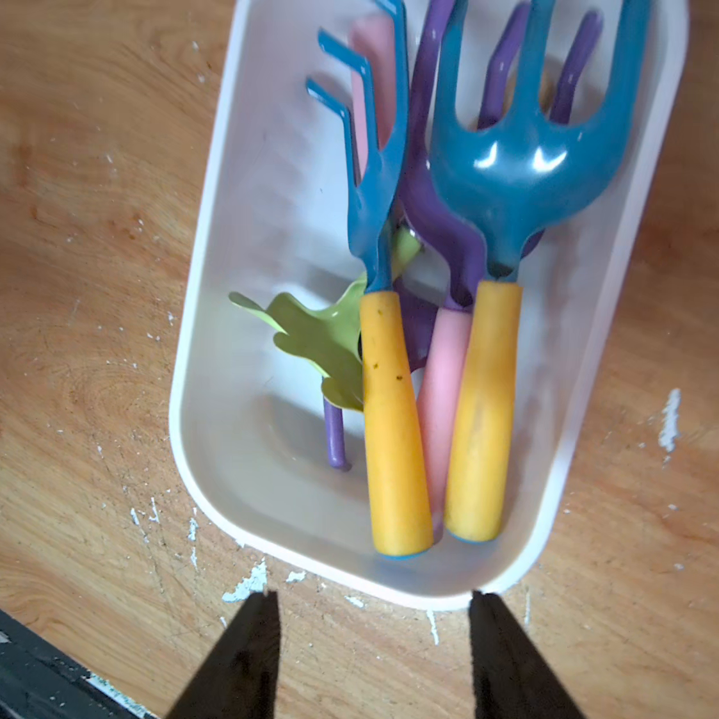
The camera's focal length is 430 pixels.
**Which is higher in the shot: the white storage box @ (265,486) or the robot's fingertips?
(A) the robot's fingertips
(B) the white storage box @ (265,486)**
(B) the white storage box @ (265,486)

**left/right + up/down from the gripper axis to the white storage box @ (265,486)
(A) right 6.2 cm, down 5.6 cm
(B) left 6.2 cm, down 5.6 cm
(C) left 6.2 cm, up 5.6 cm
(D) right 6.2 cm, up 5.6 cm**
(B) left 6.2 cm, down 5.6 cm

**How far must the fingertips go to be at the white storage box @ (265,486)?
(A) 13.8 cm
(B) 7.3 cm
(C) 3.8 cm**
(A) 13.8 cm

